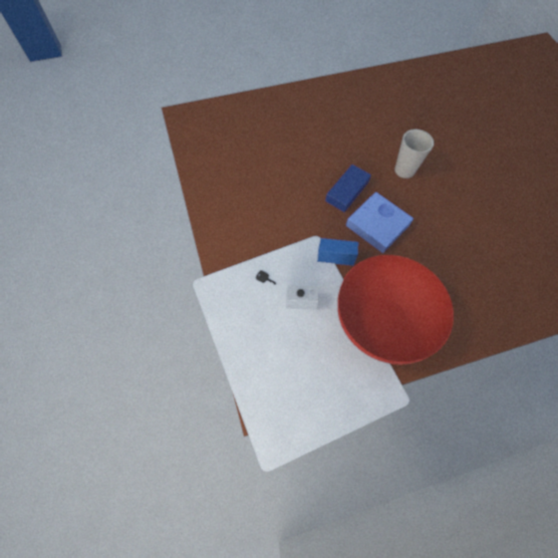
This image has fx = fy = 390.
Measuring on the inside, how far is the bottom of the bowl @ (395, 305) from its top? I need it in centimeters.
7.5cm
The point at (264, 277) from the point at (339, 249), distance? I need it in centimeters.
16.3cm
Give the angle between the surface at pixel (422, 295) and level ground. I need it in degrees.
46°
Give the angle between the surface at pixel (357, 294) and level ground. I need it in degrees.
35°
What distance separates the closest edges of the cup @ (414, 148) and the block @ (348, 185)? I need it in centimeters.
7.2cm
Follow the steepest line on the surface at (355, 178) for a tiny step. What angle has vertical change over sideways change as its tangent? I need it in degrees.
0°
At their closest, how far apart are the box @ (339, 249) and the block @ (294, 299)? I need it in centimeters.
7.7cm
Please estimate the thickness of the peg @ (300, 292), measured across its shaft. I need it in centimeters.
1.6cm
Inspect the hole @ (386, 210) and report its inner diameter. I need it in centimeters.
3.7cm
